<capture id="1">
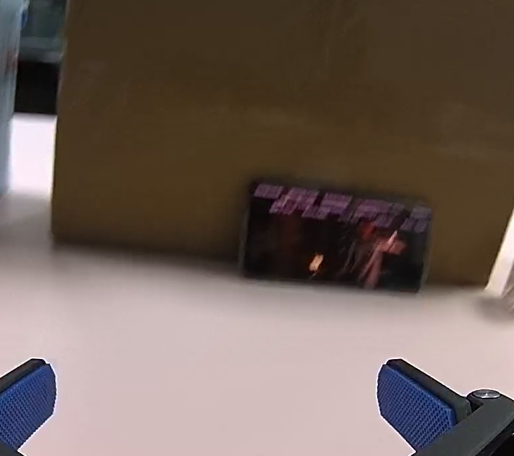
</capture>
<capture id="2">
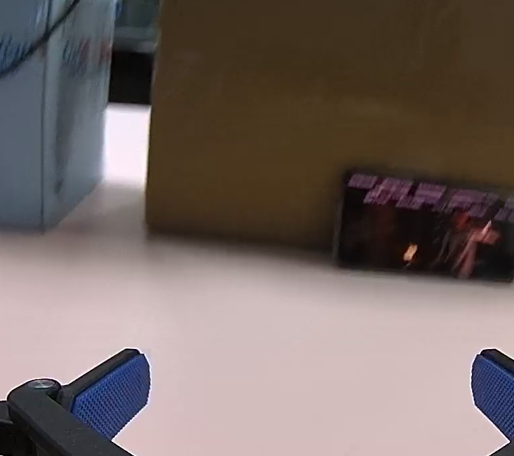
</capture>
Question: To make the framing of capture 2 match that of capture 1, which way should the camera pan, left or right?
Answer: Right

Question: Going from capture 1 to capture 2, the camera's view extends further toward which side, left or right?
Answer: Left

